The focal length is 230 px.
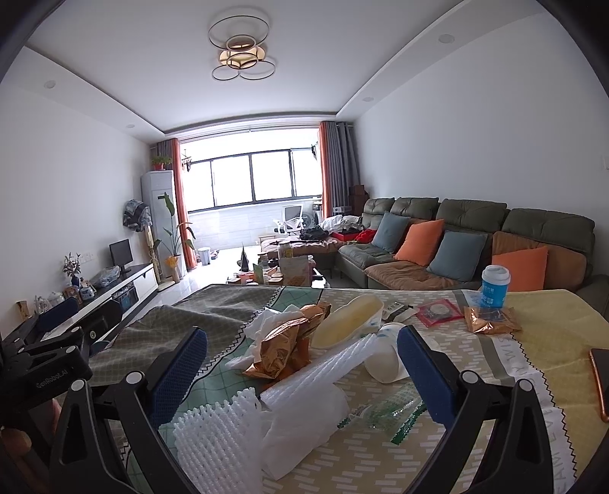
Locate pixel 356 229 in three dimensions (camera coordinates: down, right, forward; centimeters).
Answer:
(-41.4, 70.7, 292.5)

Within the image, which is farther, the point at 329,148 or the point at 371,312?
the point at 329,148

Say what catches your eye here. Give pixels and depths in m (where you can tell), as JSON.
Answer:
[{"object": "white plastic bag", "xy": [305, 425], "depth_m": 0.155}, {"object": "copper wrapper", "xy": [282, 350], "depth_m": 0.235}, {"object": "blue-labelled cup", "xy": [494, 284], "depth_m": 0.297}, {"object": "desk", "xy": [540, 342]}, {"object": "paper cup", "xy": [385, 359], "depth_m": 0.234}, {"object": "red packet", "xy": [437, 312], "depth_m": 0.344}]

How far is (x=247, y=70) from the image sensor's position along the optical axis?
5.671 feet

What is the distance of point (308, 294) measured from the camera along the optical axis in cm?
46.6

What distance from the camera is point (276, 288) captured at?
49.6 centimetres

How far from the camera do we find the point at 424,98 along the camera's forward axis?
176.3 cm

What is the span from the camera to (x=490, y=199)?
4.260ft

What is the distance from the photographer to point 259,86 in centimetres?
216.9

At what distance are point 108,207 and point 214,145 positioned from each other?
103.08 inches

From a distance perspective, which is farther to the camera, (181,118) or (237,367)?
(181,118)

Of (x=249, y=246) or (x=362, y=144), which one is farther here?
(x=249, y=246)

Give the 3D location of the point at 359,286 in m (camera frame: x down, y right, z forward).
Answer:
(0.224, 0.530, 2.063)

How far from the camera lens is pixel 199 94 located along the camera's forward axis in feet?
6.672

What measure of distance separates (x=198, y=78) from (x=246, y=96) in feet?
2.648

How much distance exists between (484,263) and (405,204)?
1.254m

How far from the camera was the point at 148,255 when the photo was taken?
297.6 cm

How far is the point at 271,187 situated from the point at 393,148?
3.043 meters
